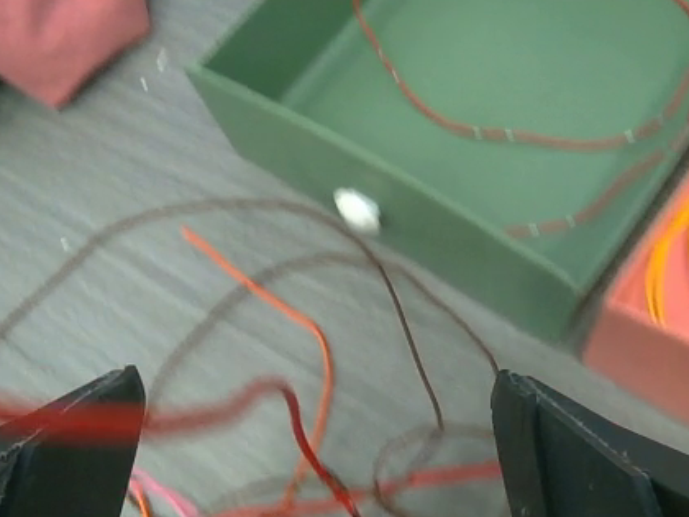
Which image direction, left or right, takes a centred tool toward the green tray near column 520, row 25? -> right
On a centred gripper, which side is a bumper pad against the red cloth near column 40, row 0 least needed, right or left? -> right
